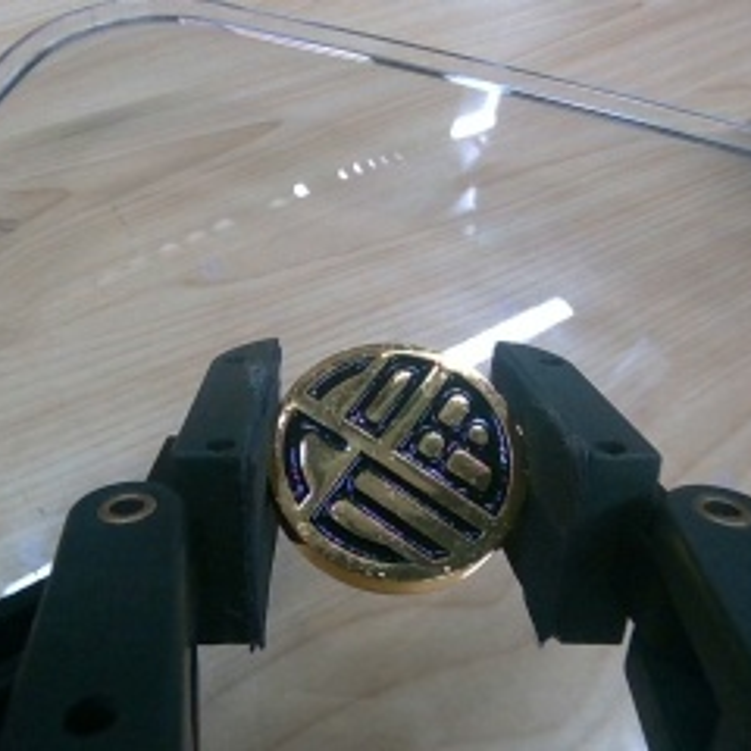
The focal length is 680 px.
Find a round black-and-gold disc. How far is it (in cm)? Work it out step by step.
Position in the image: (398, 477)
Endpoints: (397, 345), (397, 589)
Size in pixels = 589 - 345 = 244 px
True size ≈ 3.5 cm
Distance from the camera = focal length * true size / size in pixels = 680 * 3.5 / 244 = 9.8 cm
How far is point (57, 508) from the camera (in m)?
0.149
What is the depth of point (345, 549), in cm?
9.1
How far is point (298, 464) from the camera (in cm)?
9.6
